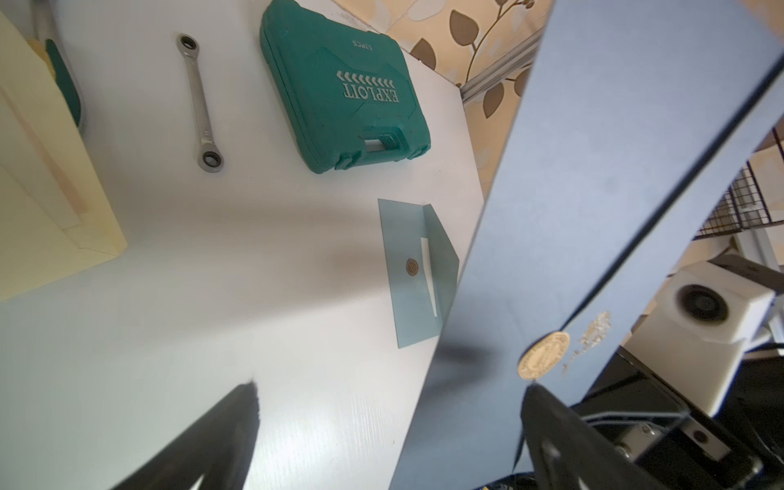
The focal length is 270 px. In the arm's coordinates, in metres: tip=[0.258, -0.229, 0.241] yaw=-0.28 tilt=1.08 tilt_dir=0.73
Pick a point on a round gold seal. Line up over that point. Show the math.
Round gold seal: at (544, 360)
Where the gripper would land: (213, 375)
Gap right in the image ≈ 0.058 m
Gap up in the image ≈ 0.011 m
Image right, in the arm's axes = (cos(yaw), sin(yaw)) = (cos(-0.28), sin(-0.28)) = (0.961, -0.276)
Image up, in the arm's axes = (-sin(yaw), cos(yaw)) = (0.276, 0.961)
Move = gap right · image right + gap up · image up = 0.058 · (0.961, -0.276) + 0.011 · (0.276, 0.961) = (0.059, -0.005) m
New position = tip + move = (0.258, -0.229) + (0.059, -0.005) = (0.317, -0.234) m
Distance to move = √(0.059² + (-0.005)²) = 0.059 m
Lined up to begin with (within 0.02 m)? 0.059 ≥ 0.02, so no
